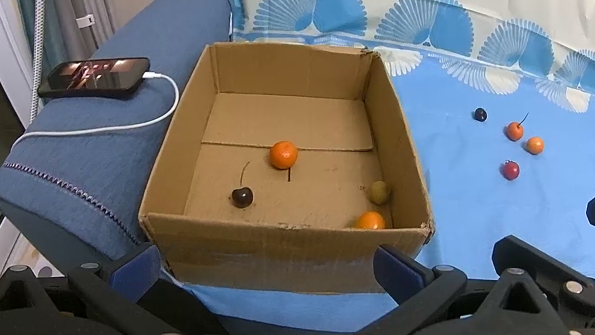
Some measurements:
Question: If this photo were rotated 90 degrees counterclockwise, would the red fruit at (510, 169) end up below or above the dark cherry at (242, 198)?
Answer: above

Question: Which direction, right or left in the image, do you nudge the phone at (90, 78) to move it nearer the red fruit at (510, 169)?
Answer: right

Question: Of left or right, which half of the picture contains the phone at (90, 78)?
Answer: left

